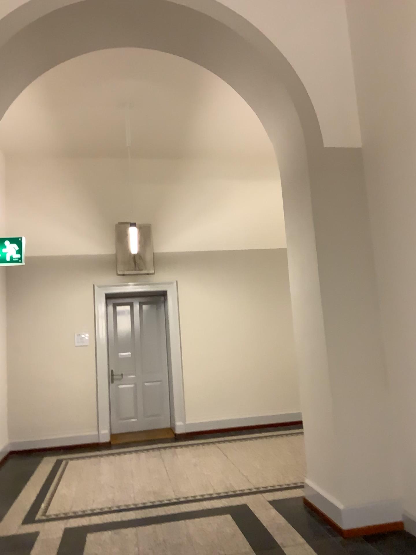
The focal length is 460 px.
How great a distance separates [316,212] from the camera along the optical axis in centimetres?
378

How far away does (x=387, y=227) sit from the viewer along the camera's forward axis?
142 inches

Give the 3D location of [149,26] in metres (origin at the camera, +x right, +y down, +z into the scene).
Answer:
(-0.52, -2.19, 4.07)

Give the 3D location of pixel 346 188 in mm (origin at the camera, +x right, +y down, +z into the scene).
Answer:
(1143, -724, 3848)

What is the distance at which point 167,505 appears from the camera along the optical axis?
14.2ft

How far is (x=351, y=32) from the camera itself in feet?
13.1

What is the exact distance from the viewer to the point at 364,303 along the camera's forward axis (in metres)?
3.72

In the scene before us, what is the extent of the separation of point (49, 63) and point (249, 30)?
1.73m

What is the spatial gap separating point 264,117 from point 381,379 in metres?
2.55

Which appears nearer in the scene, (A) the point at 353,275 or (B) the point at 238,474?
(A) the point at 353,275

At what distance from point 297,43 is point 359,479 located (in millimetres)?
3581

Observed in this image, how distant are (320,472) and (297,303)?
55.8 inches

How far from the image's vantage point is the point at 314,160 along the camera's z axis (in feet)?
12.5

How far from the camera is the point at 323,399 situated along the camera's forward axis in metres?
3.83

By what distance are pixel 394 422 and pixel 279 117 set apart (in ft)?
8.98

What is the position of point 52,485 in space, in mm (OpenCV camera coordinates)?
(-1658, 2215, 4902)

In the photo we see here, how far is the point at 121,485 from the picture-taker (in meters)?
4.88

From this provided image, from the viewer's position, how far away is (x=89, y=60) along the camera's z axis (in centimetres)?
475

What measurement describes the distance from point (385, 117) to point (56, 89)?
130 inches
